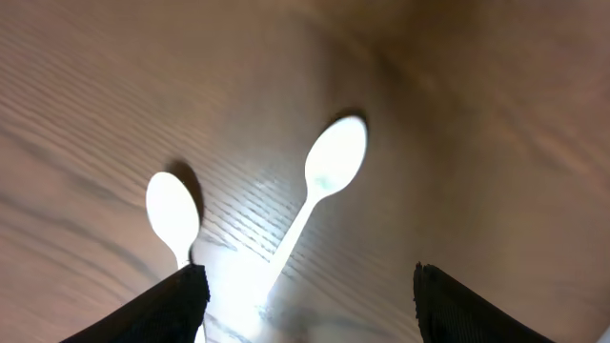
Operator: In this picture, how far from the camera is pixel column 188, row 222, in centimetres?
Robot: 24.2
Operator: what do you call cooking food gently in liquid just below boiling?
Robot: simmering
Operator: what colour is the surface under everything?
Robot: it's brown.
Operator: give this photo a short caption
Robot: two spoons on a wooden table
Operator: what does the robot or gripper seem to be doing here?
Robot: it looks like it's reaching down to pick up a spoon.
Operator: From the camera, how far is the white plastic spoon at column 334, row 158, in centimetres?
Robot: 22.4
